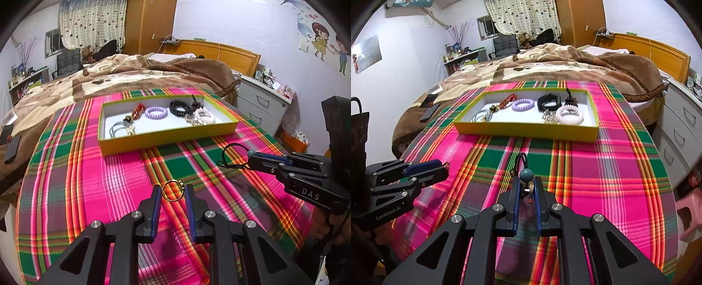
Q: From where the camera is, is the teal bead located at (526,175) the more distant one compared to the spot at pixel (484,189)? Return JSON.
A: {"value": false}
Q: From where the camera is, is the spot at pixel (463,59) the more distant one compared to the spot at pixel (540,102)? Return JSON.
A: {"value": true}
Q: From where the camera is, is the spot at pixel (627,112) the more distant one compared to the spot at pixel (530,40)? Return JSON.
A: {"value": false}
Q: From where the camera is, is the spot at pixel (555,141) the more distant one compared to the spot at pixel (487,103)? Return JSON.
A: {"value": false}
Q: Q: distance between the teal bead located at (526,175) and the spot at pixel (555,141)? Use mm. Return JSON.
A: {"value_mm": 114}
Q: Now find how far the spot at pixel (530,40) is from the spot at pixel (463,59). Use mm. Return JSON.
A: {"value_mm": 1270}
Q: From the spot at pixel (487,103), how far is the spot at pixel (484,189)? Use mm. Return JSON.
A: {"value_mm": 272}
